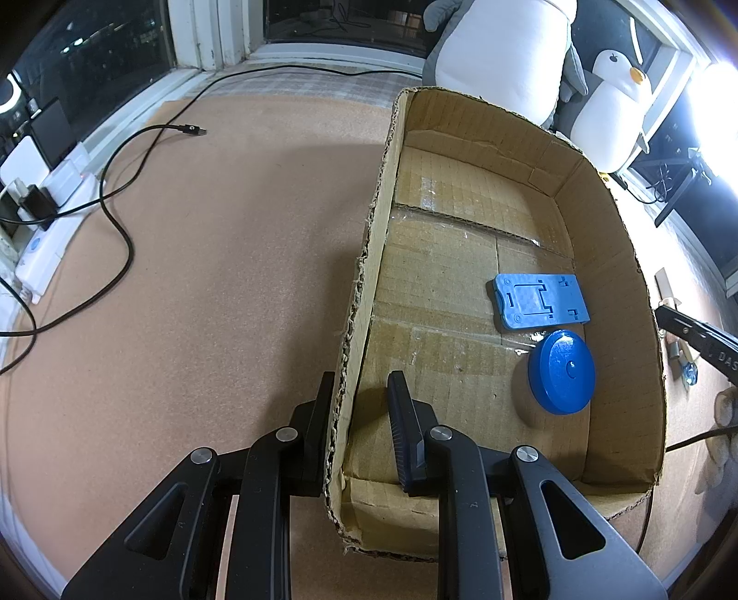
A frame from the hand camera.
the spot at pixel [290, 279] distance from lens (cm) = 15.5
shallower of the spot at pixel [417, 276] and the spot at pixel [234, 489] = spot at pixel [234, 489]
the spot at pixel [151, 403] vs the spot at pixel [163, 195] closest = spot at pixel [151, 403]
